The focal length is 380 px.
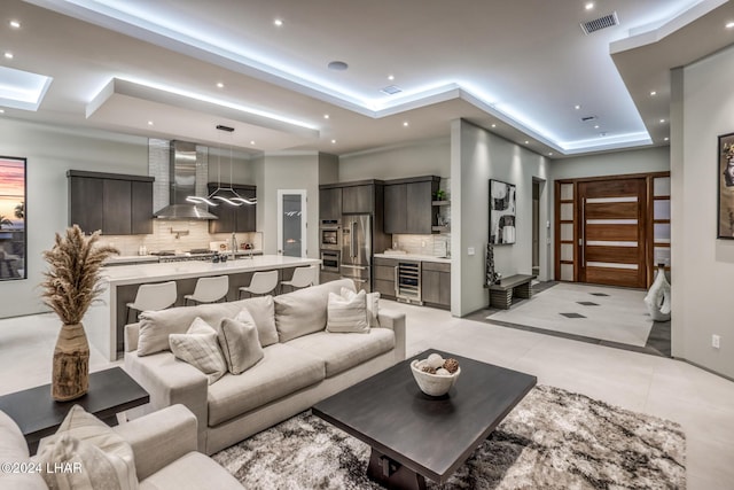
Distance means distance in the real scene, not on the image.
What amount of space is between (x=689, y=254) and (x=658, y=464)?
2.59 m

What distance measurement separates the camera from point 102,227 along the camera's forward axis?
6.65m

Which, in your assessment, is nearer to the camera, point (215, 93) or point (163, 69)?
point (163, 69)

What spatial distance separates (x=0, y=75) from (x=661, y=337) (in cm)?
931

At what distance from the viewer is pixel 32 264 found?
20.4 feet

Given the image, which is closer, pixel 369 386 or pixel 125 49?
pixel 369 386

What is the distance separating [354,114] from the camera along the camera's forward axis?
5.61 m

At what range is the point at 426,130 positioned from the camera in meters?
6.55

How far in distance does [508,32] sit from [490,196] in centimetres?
326

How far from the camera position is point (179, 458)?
1.70m

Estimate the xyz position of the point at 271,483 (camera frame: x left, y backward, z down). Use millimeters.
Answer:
(536, -2121, 1336)

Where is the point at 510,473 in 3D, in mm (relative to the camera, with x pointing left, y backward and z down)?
(-839, -2207, 1330)

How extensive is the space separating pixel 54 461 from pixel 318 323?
254 cm

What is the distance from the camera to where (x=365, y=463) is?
2297 mm

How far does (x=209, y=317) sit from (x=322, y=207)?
18.6 ft

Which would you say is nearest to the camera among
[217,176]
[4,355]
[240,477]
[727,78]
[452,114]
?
[240,477]

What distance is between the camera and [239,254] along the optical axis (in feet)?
25.9

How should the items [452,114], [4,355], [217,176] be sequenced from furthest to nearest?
[217,176] > [452,114] > [4,355]

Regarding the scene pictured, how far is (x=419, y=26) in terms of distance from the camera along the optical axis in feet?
11.9

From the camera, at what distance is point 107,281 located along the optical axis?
409 centimetres

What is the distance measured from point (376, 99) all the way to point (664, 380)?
4817 millimetres

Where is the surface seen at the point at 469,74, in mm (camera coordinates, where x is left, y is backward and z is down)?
(-1293, -4770, -2152)

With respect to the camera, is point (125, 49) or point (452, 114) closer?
point (125, 49)
